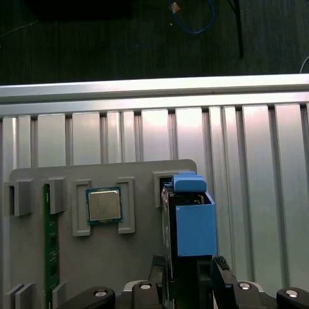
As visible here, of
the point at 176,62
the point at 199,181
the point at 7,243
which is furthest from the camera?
the point at 176,62

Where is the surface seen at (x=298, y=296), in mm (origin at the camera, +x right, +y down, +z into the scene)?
(55, 54, 92)

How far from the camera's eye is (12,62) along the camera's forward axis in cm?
116.1

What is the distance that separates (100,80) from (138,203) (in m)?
0.969

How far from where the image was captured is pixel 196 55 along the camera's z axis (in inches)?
44.96

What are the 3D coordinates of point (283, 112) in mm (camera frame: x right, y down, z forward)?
(153, -50, 291)

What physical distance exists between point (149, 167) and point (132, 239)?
3.10 inches

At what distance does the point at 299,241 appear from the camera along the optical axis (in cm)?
27.6

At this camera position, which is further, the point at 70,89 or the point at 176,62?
the point at 176,62

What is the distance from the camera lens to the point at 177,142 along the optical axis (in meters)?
0.291

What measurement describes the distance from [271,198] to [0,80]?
1246 millimetres

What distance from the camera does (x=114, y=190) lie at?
26.8 centimetres

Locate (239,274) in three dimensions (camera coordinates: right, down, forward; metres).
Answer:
(0.095, 0.134, 0.275)

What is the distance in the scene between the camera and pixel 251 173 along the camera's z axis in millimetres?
286

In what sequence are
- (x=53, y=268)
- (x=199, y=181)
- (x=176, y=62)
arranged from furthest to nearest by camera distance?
(x=176, y=62)
(x=53, y=268)
(x=199, y=181)

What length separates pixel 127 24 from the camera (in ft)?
3.819

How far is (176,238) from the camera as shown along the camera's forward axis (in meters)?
0.129

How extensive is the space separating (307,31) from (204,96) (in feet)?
3.928

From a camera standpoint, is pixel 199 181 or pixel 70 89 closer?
pixel 199 181

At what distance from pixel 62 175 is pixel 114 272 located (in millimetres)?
118

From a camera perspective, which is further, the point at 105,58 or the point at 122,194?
the point at 105,58

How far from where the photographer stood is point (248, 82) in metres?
0.293

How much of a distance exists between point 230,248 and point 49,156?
0.227 metres
